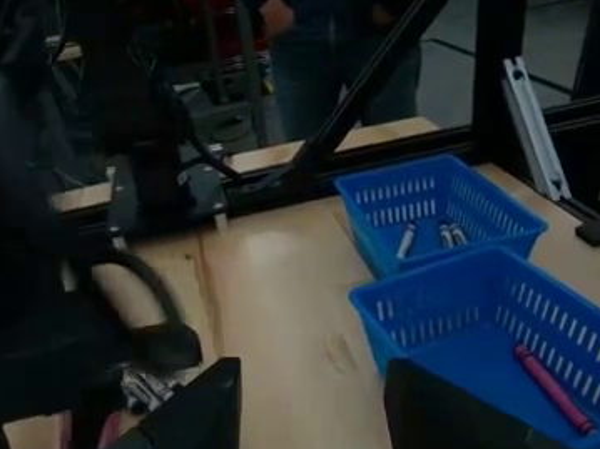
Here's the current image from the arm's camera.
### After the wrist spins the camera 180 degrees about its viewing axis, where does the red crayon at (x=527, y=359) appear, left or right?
left

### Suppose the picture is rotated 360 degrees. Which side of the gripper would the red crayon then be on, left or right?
right

